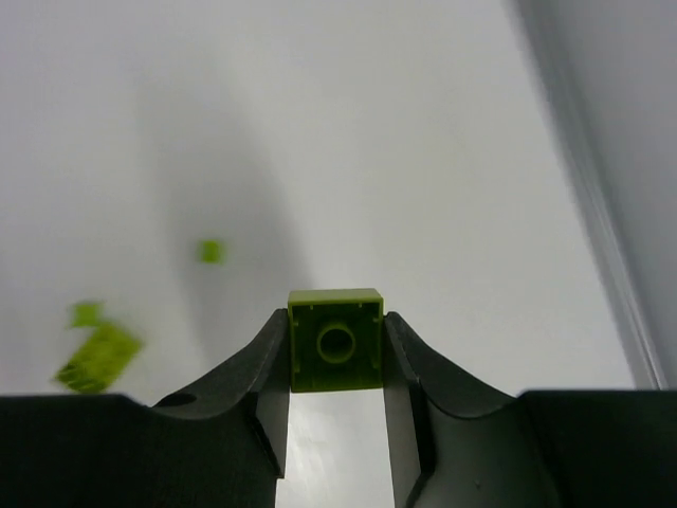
How far back from the lens is the point at (139, 201), in millimeters?
306
Which is at a greater distance from the camera, the point at (197, 189) or the point at (487, 20)?
point at (487, 20)
camera to the point at (175, 315) distance pls
Measure in millimeters.
306
The point at (138, 277) further away than the point at (408, 206)?
No.
Estimate the distance that separates the point at (197, 189) and the point at (139, 201). Measure in millimeters.
42
Length of the straight line joining the point at (138, 277) and the point at (175, 315), in millimeters?
38
From this vantage point, how far off is the point at (559, 356), in millimeters?
372
What's the as-the-crow-flies distance from the point at (408, 206) to the point at (487, 20), in millimeters?
198
